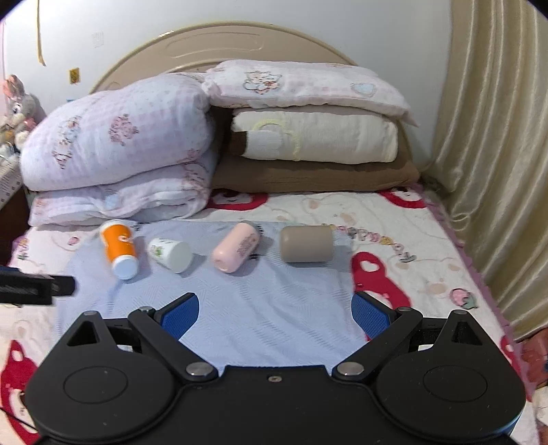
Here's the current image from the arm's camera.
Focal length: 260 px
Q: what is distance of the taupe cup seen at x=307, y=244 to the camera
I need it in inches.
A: 19.8 in
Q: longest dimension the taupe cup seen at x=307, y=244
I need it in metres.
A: 0.108 m
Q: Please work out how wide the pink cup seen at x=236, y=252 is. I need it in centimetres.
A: 6.7 cm
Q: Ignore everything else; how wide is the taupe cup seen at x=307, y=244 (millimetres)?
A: 77 mm
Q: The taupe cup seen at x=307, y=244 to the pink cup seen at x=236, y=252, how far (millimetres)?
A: 139 mm
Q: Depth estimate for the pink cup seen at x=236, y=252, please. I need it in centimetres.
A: 49.7 cm
